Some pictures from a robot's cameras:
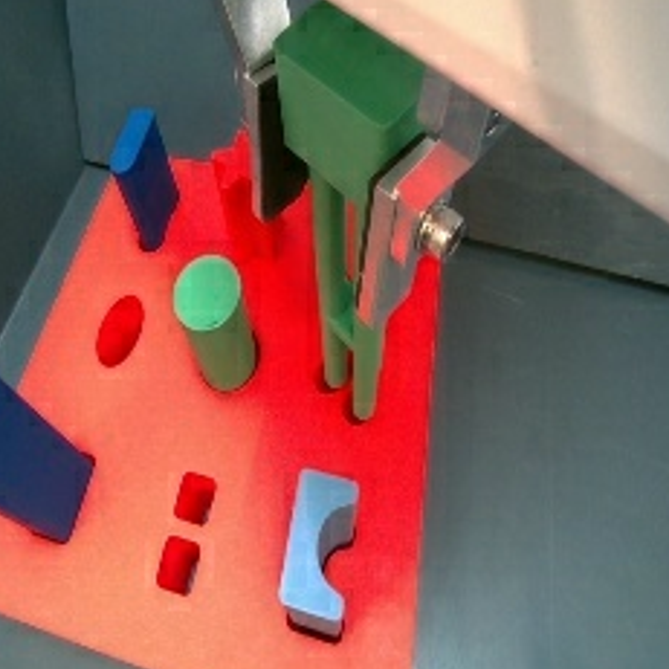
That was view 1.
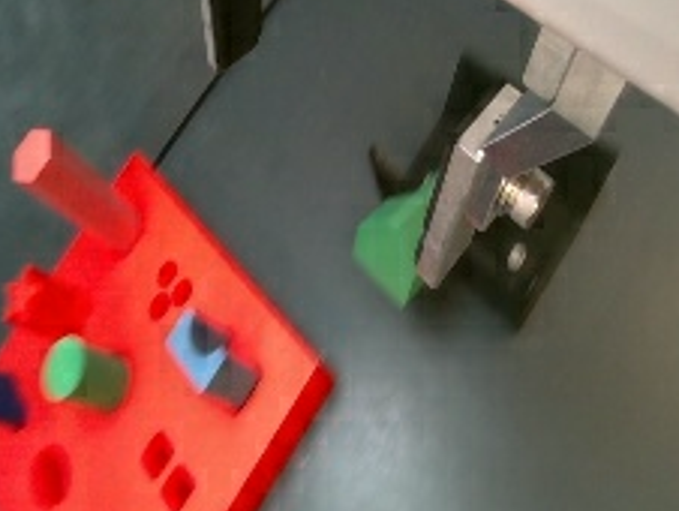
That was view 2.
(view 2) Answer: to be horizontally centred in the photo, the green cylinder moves right.
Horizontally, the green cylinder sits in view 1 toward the left.
